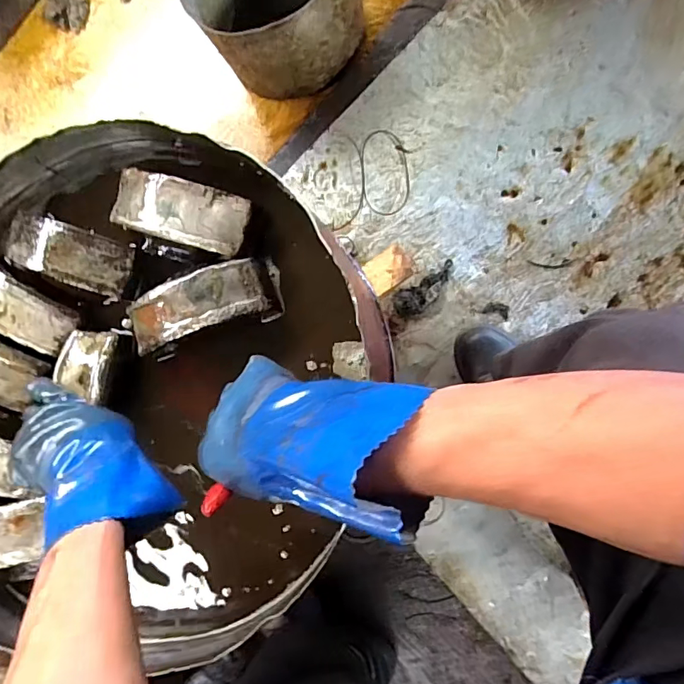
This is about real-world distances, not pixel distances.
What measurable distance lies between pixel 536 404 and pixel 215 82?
0.992m

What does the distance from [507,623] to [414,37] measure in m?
0.979

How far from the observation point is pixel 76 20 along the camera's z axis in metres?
1.024

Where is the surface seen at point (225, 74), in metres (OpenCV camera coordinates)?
(-0.236, -0.542, 0.981)

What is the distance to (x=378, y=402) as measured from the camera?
28.2 cm

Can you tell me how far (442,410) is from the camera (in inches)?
10.67

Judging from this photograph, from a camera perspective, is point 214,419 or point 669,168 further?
point 669,168

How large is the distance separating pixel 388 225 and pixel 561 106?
338 mm

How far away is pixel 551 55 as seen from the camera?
2.624ft

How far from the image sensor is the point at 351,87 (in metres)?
0.859

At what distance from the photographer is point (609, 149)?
781 mm

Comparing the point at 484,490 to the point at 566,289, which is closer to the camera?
the point at 484,490

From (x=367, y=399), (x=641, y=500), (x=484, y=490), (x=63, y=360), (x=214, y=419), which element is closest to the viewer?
(x=641, y=500)

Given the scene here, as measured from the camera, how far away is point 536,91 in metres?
0.798

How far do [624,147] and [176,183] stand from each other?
69.7cm

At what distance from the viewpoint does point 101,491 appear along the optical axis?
418 millimetres

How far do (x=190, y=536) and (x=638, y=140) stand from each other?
2.812ft

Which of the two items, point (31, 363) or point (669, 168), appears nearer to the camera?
point (31, 363)

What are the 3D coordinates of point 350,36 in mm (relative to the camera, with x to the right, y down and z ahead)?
(14, -518, 824)

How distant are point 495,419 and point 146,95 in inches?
41.13

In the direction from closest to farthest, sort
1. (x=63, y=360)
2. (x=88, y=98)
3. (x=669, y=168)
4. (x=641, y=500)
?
1. (x=641, y=500)
2. (x=63, y=360)
3. (x=669, y=168)
4. (x=88, y=98)

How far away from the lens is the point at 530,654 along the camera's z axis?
760 millimetres

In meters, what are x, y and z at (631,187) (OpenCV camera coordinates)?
(0.463, -0.248, 0.776)
